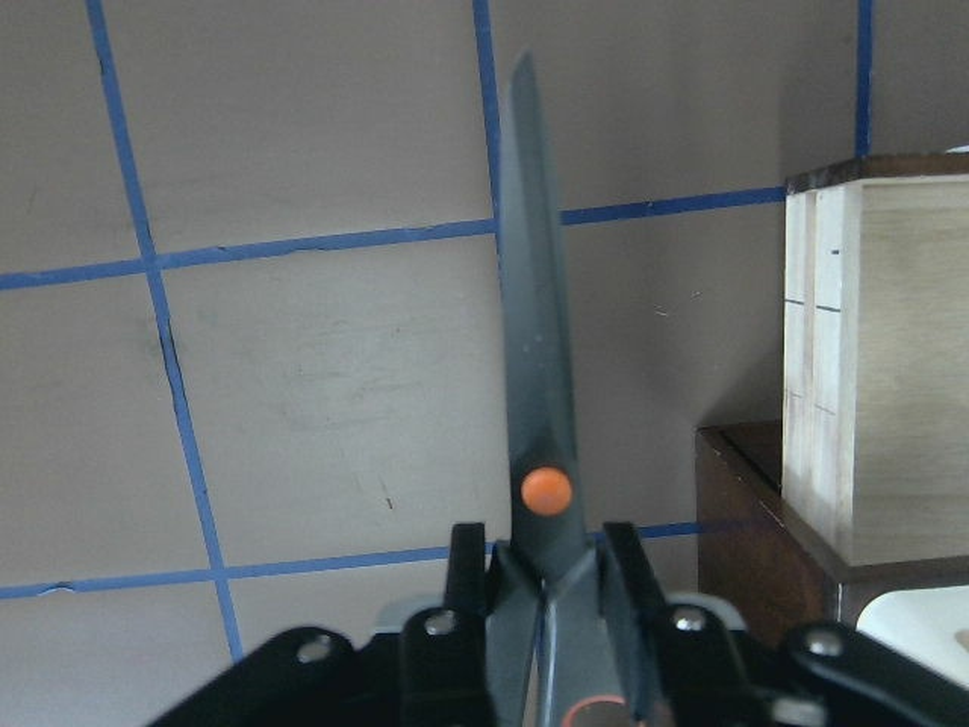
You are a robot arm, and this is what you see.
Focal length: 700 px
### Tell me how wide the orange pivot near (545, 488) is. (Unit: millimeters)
11 millimeters

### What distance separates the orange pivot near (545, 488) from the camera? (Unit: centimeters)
14.1 centimeters

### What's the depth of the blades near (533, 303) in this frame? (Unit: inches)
5.1 inches

